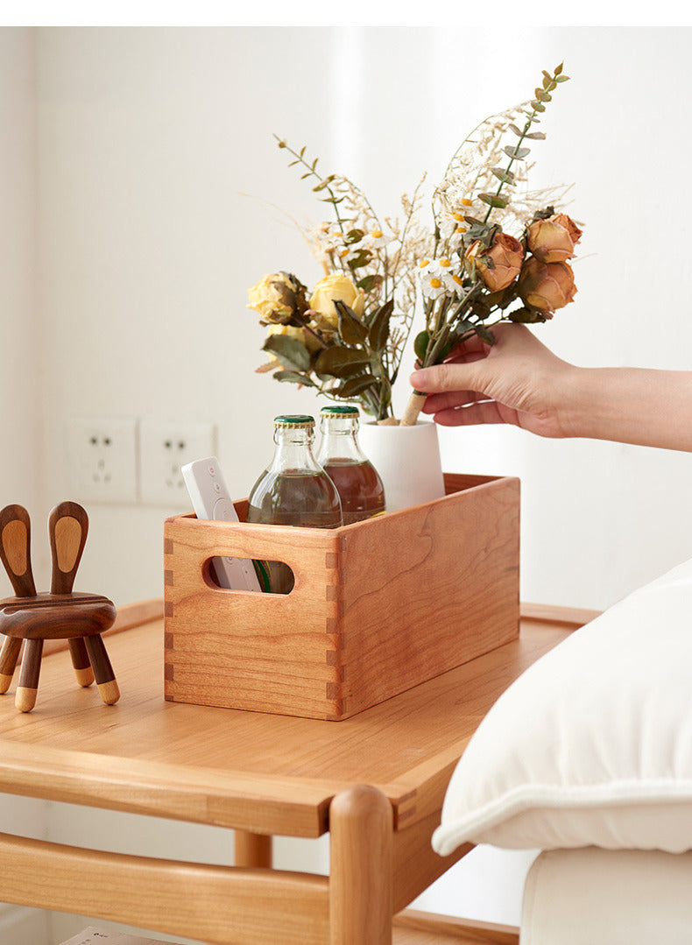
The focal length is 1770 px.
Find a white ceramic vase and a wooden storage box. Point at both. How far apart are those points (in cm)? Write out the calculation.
White ceramic vase: at (405, 461), depth ≈ 147.3 cm
Wooden storage box: at (342, 605), depth ≈ 131.6 cm
Gap across the image ≈ 12.0 cm
Depth gap = 147.3 - 131.6 = 15.7 cm
Total distance = √(gap across the image² + depth gap²) = √(12.0² + 15.7²) = 19.8 cm
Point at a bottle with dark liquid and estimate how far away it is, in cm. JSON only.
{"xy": [293, 490], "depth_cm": 136.0}
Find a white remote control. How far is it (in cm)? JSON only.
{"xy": [218, 511], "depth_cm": 139.5}
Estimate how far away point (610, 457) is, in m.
1.88
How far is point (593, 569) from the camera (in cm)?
191.3
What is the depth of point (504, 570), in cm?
156.1
